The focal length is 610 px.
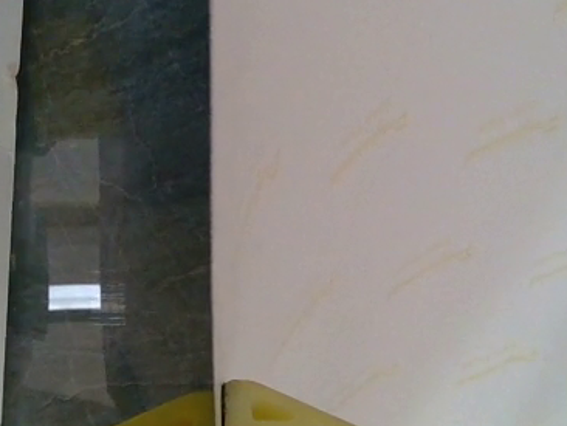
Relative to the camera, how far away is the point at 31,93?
14.2cm

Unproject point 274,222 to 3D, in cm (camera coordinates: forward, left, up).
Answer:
(17.6, 0.3, -0.3)

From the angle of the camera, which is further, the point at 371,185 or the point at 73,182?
the point at 371,185

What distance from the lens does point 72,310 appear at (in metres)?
0.171

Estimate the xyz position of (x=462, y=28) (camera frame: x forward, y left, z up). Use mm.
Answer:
(165, -47, 49)

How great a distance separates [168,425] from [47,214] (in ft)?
0.316

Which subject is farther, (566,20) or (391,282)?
(391,282)

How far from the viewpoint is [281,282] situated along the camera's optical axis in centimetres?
18.5

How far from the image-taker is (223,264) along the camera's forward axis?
178 millimetres

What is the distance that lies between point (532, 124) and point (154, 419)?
0.148 metres

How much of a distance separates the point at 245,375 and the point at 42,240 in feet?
0.259

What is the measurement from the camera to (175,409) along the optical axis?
0.268ft

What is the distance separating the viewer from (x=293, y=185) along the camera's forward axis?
17.2cm

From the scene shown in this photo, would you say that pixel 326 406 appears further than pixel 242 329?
Yes

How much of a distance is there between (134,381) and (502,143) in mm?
133

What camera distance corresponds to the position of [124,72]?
146 millimetres

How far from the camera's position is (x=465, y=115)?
177 mm

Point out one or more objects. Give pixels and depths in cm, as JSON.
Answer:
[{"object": "cream mat", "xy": [448, 174], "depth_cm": 18.4}]
